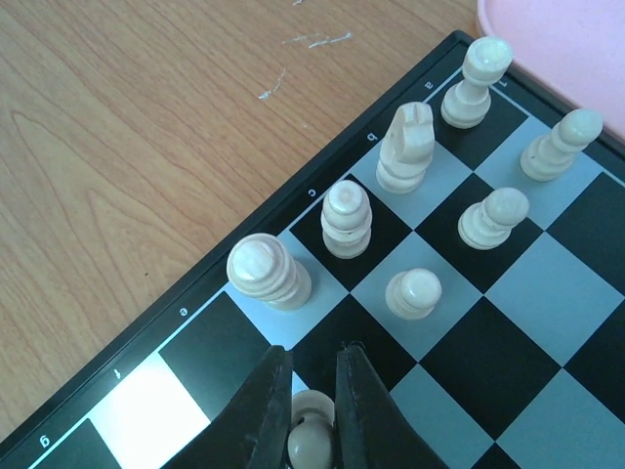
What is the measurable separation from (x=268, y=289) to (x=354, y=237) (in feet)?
0.109

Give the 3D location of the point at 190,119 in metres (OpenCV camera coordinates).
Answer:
(-0.057, -0.053, 0.177)

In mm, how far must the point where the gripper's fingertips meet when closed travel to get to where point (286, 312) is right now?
39

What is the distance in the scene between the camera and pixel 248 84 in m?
0.179

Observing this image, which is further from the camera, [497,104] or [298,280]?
[497,104]

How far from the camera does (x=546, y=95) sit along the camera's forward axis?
144 millimetres

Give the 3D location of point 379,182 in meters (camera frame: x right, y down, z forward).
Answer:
(0.024, -0.019, 0.141)

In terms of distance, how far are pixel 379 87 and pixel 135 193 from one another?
0.119m

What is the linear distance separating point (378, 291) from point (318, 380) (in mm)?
36

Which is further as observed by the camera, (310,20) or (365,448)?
(310,20)

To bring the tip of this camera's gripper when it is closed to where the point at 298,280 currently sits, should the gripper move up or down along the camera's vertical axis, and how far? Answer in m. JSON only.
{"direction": "up", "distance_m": 0.019}

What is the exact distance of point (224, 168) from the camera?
16.9cm

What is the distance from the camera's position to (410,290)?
0.104 metres

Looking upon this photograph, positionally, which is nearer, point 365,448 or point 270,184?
point 365,448

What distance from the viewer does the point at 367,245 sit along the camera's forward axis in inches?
5.34

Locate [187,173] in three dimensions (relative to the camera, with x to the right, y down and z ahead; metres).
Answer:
(-0.056, -0.027, 0.170)

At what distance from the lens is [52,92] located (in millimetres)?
190

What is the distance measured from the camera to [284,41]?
0.600 ft

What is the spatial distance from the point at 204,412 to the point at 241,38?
166 millimetres

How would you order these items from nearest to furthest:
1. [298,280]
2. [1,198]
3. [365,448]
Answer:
[365,448], [298,280], [1,198]

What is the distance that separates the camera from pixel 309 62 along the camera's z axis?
0.586 feet

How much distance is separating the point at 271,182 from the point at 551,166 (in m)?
0.105

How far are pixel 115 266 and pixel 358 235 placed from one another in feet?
0.363

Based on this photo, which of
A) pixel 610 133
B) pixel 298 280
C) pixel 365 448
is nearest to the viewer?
pixel 365 448

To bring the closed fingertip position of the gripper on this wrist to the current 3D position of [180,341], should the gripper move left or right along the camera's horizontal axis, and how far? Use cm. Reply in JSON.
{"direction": "left", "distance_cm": 4.8}

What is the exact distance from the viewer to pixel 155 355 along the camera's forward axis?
5.27 inches

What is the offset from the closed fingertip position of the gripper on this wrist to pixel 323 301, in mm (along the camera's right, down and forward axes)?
(3, -10, 37)
